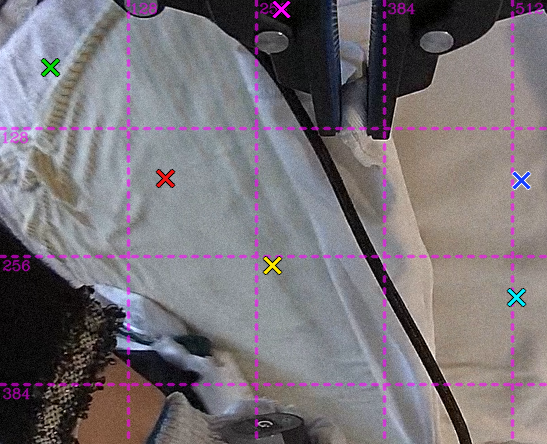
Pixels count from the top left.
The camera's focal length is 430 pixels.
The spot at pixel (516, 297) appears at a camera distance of 18.5cm.
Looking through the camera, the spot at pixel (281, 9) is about 7.5cm away.
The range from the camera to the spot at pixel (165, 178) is 26.8cm.
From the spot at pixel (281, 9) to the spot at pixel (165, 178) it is 20.6cm.
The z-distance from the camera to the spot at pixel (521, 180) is 14.6cm.
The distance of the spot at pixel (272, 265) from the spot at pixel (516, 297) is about 15.0cm.
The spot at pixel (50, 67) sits 25.5cm from the camera.
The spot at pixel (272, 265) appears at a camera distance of 27.2cm.
